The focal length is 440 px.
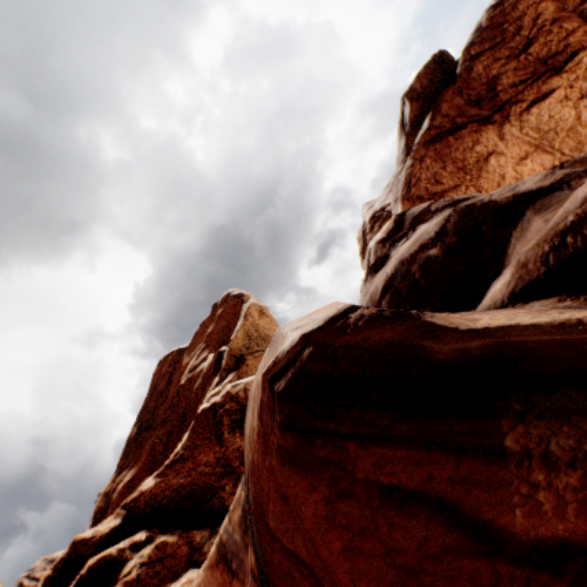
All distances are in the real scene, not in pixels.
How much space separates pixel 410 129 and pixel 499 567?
3325 cm

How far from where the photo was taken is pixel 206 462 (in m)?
15.2

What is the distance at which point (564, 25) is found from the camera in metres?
25.4

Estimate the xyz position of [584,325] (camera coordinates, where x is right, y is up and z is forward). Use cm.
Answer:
(198, -24, 312)

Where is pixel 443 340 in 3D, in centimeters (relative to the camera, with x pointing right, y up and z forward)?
(117, -39, 353)

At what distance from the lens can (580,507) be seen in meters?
2.22

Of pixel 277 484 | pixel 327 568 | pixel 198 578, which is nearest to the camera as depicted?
pixel 327 568

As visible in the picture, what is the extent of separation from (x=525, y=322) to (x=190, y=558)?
498 inches

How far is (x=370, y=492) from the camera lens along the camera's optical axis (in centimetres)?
288

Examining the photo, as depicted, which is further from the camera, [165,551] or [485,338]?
[165,551]

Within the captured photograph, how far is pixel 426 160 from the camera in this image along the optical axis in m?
28.9

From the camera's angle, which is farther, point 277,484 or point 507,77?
point 507,77

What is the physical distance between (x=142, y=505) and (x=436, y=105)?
28283 mm

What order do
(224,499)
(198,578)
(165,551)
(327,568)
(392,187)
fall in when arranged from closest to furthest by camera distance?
(327,568), (198,578), (165,551), (224,499), (392,187)

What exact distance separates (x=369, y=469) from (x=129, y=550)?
13.3 m

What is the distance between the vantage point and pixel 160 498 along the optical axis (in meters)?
14.5

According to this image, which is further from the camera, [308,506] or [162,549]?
[162,549]

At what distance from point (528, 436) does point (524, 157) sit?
2659 cm

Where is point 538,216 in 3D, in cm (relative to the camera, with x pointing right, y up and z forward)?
(321, 96, 617)

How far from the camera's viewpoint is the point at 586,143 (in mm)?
24757

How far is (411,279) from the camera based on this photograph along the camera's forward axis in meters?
7.64

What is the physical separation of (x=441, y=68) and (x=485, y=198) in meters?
29.9

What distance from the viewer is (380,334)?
3766mm
